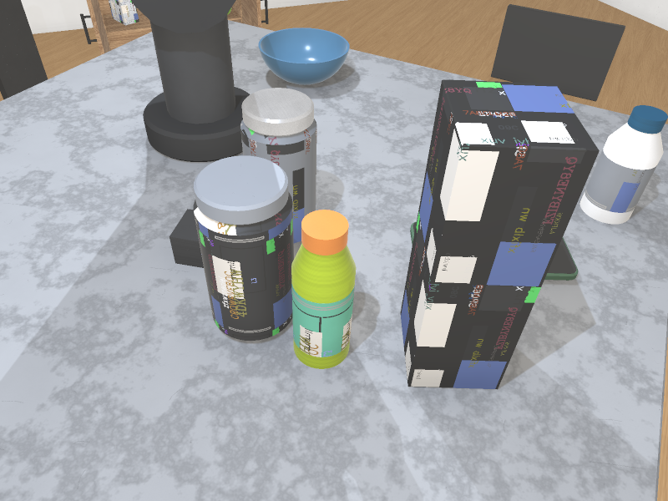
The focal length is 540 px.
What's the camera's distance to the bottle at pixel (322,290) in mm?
approx. 349mm
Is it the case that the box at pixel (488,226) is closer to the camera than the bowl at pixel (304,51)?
yes
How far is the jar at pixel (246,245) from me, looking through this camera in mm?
approx. 350mm
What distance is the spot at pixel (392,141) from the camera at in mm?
approx. 656mm
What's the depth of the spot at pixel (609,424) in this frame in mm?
approx. 381mm
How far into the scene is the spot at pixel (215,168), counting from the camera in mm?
approx. 364mm
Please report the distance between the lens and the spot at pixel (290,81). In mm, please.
approx. 742mm
